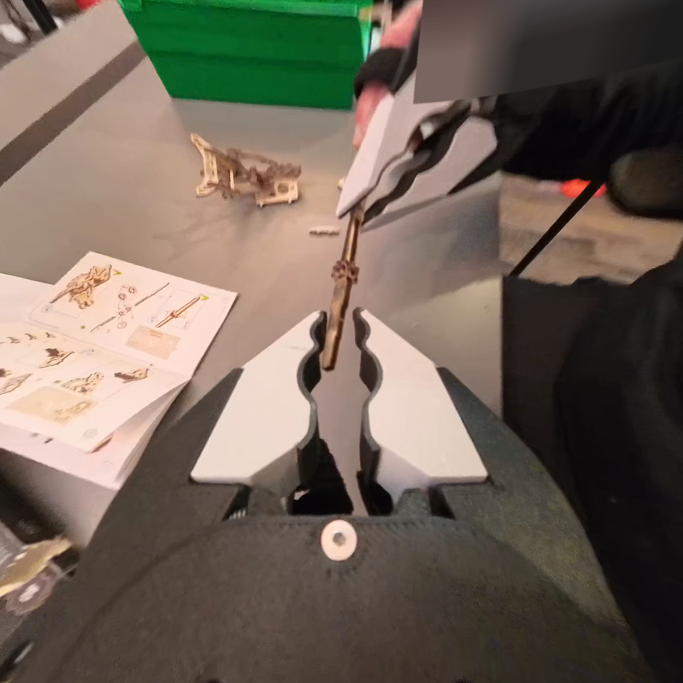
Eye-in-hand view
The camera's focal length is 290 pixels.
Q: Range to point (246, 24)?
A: 33.2 cm
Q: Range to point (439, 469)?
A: 6.4 cm
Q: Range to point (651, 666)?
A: 16.8 cm
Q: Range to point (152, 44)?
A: 35.8 cm
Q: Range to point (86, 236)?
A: 30.3 cm
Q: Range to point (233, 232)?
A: 31.2 cm
